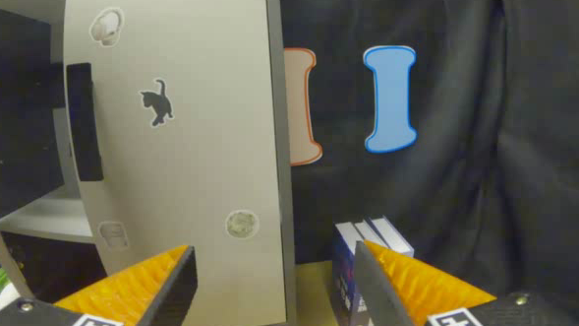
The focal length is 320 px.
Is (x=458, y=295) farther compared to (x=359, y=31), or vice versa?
(x=359, y=31)

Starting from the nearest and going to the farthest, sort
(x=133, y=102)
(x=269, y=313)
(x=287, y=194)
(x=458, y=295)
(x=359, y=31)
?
(x=458, y=295)
(x=133, y=102)
(x=287, y=194)
(x=269, y=313)
(x=359, y=31)

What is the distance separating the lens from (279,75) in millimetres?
381

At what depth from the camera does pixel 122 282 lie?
0.11 metres

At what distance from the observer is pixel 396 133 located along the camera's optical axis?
2.703 ft

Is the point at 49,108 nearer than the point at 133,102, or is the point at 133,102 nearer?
the point at 133,102

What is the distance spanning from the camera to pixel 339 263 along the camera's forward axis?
647 mm

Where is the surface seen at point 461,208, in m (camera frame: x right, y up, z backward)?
(0.576, -0.191, -0.944)

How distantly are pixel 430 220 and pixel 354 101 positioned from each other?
50.9cm

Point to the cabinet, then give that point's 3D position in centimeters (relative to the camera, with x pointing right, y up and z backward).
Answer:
(34, 3), at (-46.6, 30.8, -36.0)

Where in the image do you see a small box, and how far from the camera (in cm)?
(345, 284), 61.4 cm

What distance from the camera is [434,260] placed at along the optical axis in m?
1.01

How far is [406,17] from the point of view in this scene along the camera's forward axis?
2.385 feet

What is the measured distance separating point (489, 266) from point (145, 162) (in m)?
1.22

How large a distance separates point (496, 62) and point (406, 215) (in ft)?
1.98

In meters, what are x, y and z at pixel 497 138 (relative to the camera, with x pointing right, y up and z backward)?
(0.676, 0.062, -0.861)

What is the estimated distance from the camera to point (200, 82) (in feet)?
1.19

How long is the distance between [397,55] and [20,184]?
95.8cm

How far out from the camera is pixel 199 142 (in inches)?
15.00
